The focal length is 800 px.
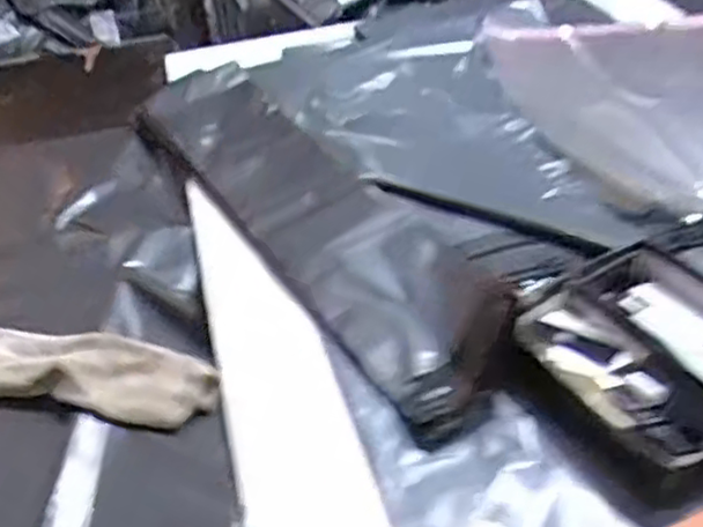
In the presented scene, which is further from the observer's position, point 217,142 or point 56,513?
point 217,142

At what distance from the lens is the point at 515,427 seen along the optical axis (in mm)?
781

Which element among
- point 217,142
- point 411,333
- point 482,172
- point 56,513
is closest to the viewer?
point 56,513

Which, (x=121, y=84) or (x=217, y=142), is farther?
(x=121, y=84)

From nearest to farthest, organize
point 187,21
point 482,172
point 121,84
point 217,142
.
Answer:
point 482,172 → point 217,142 → point 121,84 → point 187,21

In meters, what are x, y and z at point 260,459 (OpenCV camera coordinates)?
(-0.090, 0.193, 0.785)

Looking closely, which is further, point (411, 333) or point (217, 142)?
point (217, 142)

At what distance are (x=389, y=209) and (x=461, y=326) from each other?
0.241 m

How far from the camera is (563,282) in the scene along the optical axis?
84.5 centimetres

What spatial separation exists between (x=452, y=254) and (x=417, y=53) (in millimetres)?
484

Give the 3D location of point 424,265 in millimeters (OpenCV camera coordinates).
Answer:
(87, 2, 964)

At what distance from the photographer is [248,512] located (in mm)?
750

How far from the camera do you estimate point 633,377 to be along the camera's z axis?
2.537 ft

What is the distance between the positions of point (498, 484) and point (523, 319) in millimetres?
179

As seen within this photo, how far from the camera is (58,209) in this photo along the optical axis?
1.199 m

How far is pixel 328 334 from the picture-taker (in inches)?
34.81

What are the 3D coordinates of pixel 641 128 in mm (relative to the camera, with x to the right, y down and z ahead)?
(380, -177, 1075)

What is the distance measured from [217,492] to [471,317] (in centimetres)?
31.5

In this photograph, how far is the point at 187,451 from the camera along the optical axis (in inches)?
32.90

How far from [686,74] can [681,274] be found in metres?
0.413

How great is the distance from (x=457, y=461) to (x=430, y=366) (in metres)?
0.113

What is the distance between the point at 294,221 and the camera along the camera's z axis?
3.624 feet

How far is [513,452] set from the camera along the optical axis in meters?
0.770
